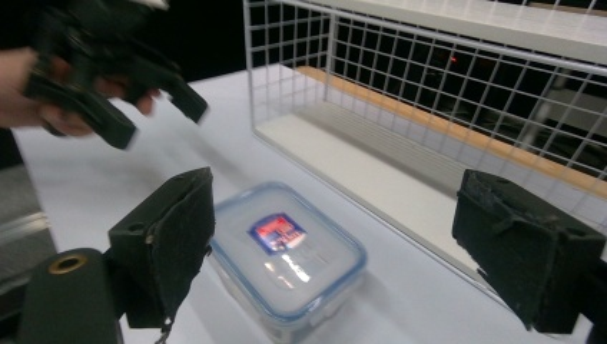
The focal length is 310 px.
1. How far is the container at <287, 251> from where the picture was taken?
0.227m.
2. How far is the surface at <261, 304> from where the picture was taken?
0.195m.
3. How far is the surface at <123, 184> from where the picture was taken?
0.359m.
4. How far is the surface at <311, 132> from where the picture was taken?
0.448m.
